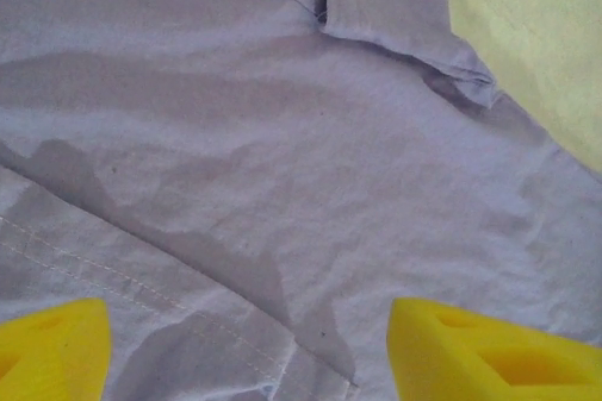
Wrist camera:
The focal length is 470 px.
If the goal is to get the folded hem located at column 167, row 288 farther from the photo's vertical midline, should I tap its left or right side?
Right.
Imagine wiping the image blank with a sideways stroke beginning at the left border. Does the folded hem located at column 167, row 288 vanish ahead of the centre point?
Yes.
